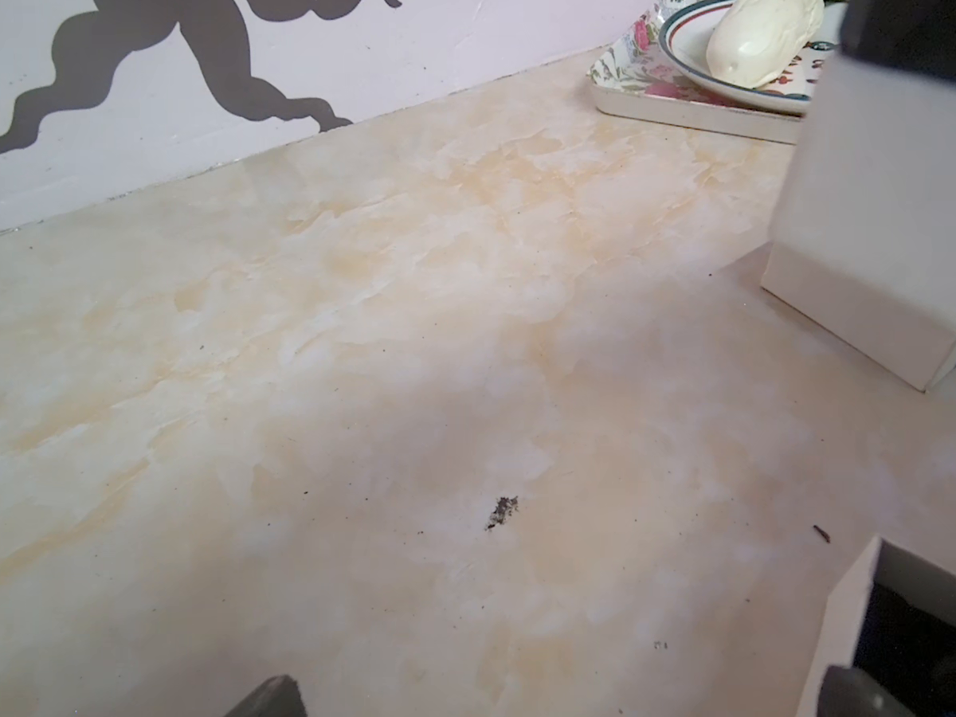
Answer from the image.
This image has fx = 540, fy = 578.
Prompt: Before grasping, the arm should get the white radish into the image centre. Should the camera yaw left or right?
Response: Right.

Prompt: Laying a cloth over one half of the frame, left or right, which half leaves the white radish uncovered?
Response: Left.

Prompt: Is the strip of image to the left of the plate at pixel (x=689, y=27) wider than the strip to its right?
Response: Yes.

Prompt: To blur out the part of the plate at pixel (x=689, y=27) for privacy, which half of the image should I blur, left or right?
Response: Right.

